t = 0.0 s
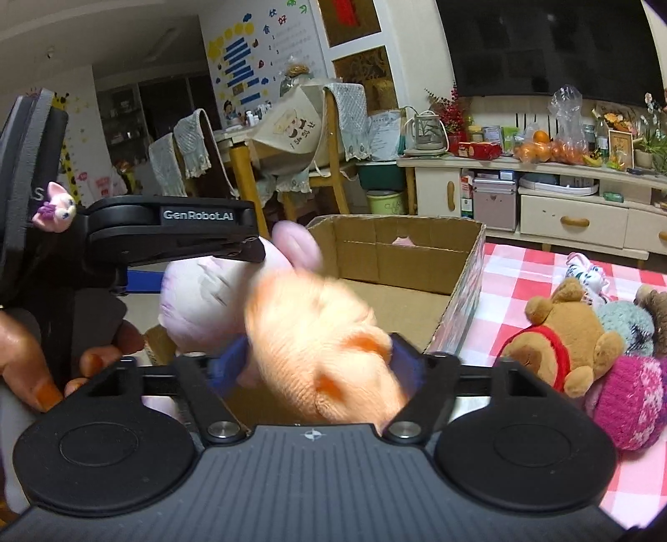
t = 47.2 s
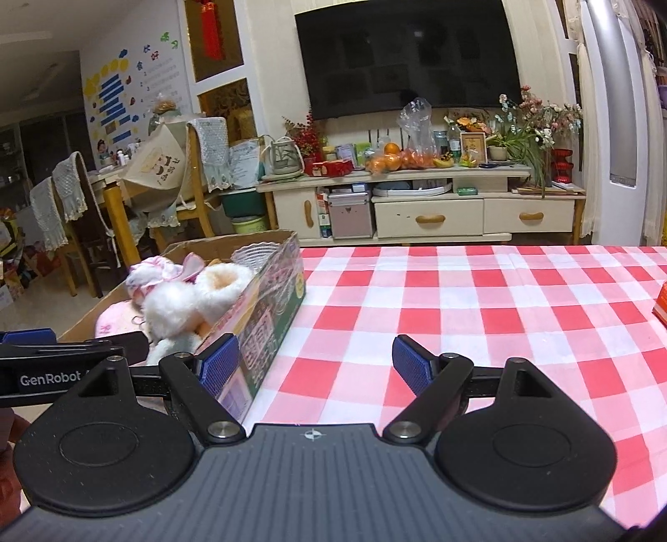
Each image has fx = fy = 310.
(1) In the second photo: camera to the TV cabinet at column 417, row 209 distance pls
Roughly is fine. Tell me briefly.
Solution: 1.4 metres from the camera.
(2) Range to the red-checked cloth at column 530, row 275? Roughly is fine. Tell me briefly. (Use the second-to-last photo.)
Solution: Approximately 0.3 metres.
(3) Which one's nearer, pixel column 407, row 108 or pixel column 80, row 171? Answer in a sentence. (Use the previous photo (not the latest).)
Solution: Pixel column 407, row 108 sits closer.
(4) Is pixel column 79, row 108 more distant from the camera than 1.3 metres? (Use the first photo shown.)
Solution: Yes.
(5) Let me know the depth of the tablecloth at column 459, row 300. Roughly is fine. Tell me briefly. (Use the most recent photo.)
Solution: Depth: 0.4 metres.
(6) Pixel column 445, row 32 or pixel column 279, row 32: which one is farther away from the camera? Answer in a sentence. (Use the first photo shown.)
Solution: Pixel column 279, row 32 is more distant.
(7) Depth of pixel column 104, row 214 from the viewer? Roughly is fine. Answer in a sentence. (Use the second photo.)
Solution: Pixel column 104, row 214 sits about 1.4 metres away.
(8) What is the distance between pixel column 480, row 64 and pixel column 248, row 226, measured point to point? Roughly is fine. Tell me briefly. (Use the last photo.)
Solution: Approximately 1.6 metres.
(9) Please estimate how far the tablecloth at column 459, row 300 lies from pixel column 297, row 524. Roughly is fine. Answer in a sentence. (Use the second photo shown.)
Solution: I get 0.4 metres.
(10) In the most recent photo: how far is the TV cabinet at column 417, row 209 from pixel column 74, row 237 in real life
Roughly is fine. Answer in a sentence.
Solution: They're about 1.9 metres apart.
